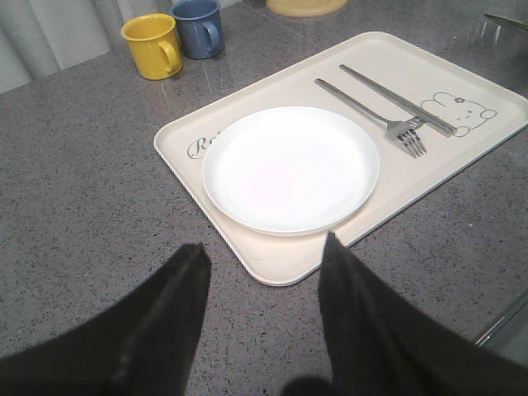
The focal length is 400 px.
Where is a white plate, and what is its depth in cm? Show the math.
Location: (289, 171)
Endpoints: (202, 171), (378, 171)
Span in the image = 378 − 202 = 176 px
True span ≈ 18.1 cm
Depth = focal length × true span / span in the image = 400 × 18.1 / 176 = 41.1 cm
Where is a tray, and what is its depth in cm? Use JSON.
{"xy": [487, 111], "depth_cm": 47.1}
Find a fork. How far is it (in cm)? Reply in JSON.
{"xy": [402, 131], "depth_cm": 45.3}
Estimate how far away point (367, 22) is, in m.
0.648
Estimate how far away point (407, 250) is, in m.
0.361
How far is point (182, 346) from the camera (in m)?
0.096
